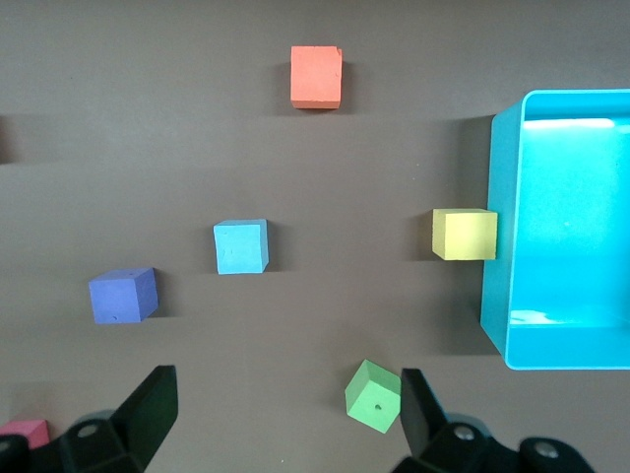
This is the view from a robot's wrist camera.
Question: Tell me which way, left or right, the TCP should go for the block near (372, 391).
Answer: Right.

Question: How far is the block near (372, 391) in front of your fingers, counting only the direction they point?
Answer: About 12.8 inches.

